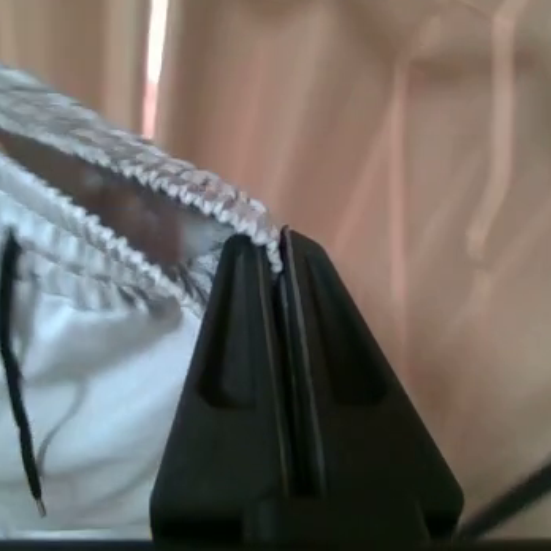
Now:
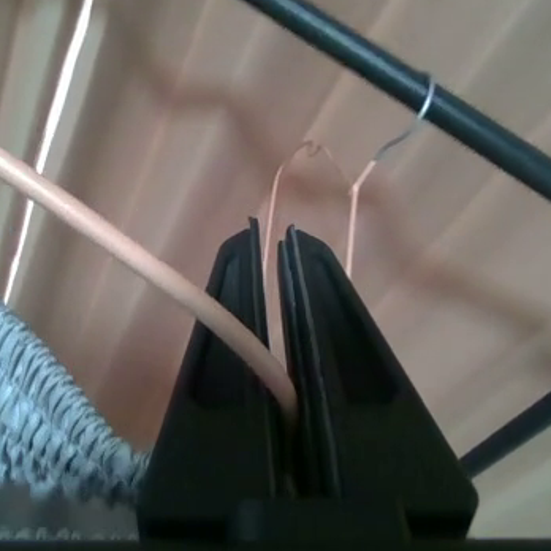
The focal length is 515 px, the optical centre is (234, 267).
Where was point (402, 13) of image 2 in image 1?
out of view
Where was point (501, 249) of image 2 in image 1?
out of view
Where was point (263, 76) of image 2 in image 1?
out of view
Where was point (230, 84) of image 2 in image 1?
out of view
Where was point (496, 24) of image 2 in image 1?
out of view
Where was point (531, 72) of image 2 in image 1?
out of view
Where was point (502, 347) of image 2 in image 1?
out of view
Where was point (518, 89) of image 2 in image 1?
out of view
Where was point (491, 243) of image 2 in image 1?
out of view
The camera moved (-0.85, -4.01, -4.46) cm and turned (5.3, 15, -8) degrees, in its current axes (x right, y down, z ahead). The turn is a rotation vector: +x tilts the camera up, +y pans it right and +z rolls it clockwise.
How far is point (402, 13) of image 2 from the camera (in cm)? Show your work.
In image 1: out of view, so can't triangulate
Estimated depth: about 47.4 cm
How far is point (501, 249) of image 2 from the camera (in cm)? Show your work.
In image 1: out of view, so can't triangulate
Estimated depth: about 57.6 cm
